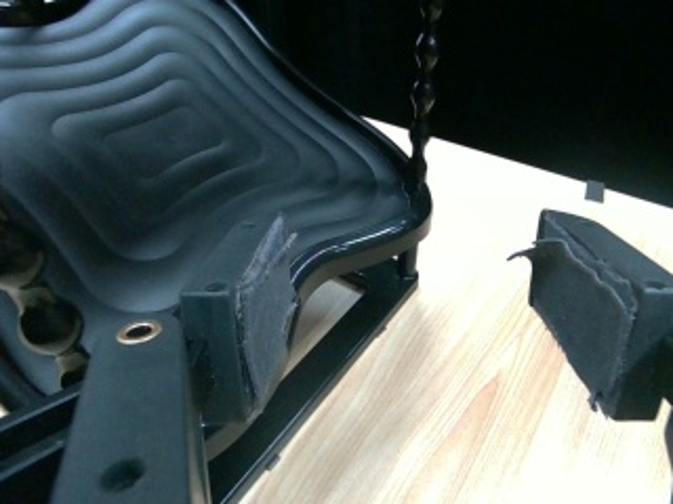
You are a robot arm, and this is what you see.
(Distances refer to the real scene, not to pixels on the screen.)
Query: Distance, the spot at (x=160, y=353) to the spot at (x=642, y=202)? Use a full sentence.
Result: A string stretched from the spot at (x=160, y=353) to the spot at (x=642, y=202) would measure 59 centimeters.
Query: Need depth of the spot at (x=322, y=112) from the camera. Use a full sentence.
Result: The distance between the lens and the spot at (x=322, y=112) is 36 centimeters.
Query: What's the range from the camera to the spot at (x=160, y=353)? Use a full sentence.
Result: The distance between the lens and the spot at (x=160, y=353) is 7 centimeters.
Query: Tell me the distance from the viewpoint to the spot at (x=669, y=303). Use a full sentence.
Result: The z-distance from the camera to the spot at (x=669, y=303) is 7 centimeters.
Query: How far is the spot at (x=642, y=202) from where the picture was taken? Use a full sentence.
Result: The estimated depth of the spot at (x=642, y=202) from the camera is 50 centimeters.
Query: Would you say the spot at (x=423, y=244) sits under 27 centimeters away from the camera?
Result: No
